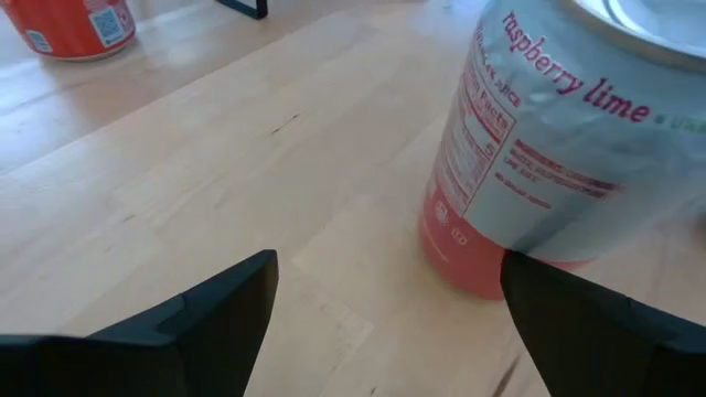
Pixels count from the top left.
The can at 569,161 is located 56mm from the end effector's fingertips.
